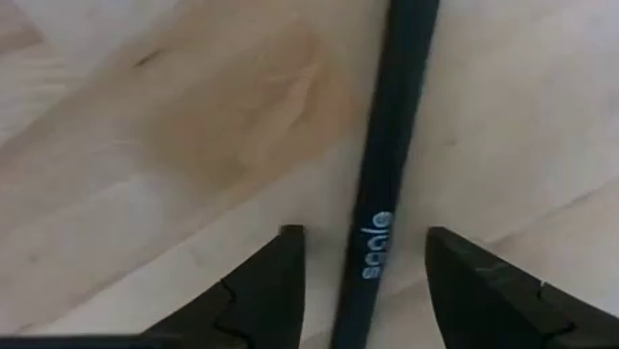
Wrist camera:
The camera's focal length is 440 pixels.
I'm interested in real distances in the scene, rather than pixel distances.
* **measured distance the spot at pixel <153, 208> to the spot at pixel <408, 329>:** 7.9 cm.
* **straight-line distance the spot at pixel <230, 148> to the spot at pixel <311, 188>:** 2.2 cm.
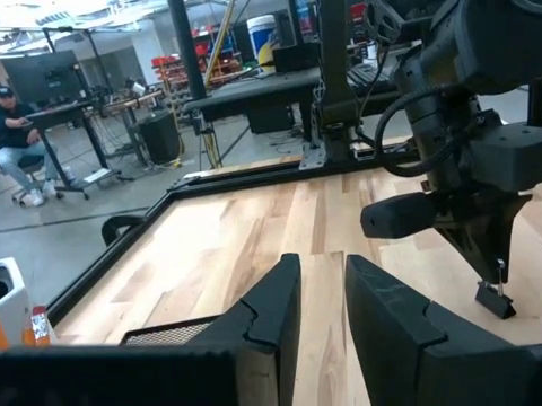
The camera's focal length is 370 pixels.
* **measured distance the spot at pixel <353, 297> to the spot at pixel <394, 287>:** 1.3 cm.
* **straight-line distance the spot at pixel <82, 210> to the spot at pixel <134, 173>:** 72.7 cm.
